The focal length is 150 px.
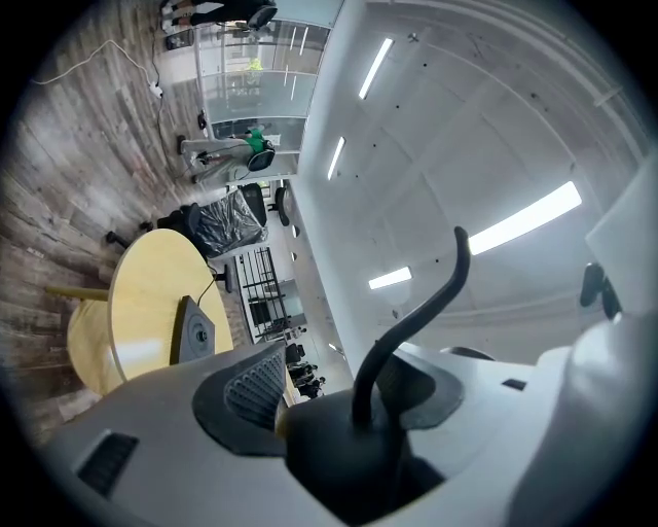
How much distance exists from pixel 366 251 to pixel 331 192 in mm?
2527

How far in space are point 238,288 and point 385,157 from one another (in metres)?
4.536

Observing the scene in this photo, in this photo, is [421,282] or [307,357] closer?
[421,282]

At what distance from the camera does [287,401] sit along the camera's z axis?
1289 mm

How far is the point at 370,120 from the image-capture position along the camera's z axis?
2963 millimetres

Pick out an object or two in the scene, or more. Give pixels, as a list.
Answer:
- table [139,310]

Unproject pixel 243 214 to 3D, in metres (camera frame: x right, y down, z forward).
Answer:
(-0.660, -0.370, 1.056)

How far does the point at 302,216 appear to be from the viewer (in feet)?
15.407

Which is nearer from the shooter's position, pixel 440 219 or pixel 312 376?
pixel 440 219

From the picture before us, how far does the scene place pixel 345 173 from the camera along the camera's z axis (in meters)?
4.498

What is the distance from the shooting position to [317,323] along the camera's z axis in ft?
18.247

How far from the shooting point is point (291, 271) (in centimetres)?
585.8

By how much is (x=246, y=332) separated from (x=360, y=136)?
5.600 metres

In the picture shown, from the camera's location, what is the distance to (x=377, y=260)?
410.4 centimetres

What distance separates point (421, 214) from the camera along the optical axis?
8.838ft

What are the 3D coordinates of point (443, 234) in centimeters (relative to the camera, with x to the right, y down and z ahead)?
(198.0, -51.3, 234.7)

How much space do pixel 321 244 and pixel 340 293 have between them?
5.089 ft

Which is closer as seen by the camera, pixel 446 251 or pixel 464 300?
pixel 464 300
